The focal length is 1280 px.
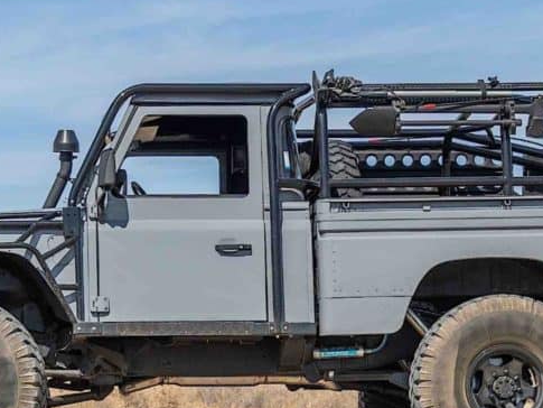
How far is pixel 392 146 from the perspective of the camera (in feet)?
32.5

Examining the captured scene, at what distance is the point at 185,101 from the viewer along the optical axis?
9049mm

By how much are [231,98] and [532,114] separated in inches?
85.5

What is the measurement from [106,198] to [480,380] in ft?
9.38

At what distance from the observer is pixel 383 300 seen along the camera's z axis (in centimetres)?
866

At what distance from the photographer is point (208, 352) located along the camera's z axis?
9.27 meters

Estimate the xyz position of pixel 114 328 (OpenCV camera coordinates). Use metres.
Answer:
(-1.06, 0.84, 8.59)

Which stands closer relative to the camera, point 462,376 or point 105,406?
point 462,376

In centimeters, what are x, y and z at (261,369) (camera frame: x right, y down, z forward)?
(-7, 120, 929)

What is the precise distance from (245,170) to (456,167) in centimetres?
193

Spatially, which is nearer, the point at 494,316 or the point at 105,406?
the point at 494,316

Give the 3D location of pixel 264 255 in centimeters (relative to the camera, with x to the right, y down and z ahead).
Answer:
(-5, 35, 867)

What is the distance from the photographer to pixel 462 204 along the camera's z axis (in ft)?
28.8

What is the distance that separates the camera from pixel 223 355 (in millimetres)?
9275

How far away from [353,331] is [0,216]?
2539 mm

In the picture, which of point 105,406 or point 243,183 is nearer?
point 243,183

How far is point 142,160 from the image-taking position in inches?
361

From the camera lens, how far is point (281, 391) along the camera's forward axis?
19476 mm

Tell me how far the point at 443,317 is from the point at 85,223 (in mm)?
2525

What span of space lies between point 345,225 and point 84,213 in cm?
178

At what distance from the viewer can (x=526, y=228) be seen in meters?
8.74
